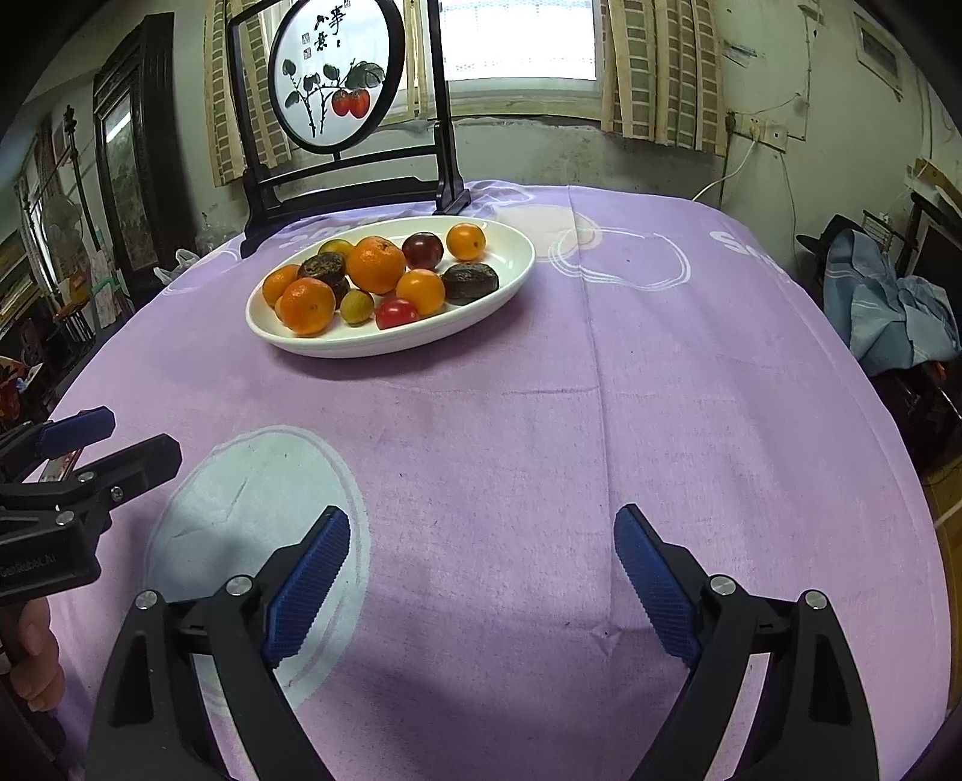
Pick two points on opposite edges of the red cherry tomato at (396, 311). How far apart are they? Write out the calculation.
Actual size ≈ 2.8 cm
Edges: (375, 317), (415, 307)
Size in the image = √((415 − 375)² + (317 − 307)²) = 41 px
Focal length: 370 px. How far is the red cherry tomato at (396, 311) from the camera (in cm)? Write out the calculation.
Depth = focal length × actual size / size in the image = 370 × 2.8 / 41 = 25.3 cm
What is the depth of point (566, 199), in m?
0.45
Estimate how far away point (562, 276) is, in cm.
31.0
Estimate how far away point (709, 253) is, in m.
0.33
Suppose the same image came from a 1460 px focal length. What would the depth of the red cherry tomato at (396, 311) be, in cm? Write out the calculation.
Depth = focal length × actual size / size in the image = 1460 × 2.8 / 41 = 99.7 cm
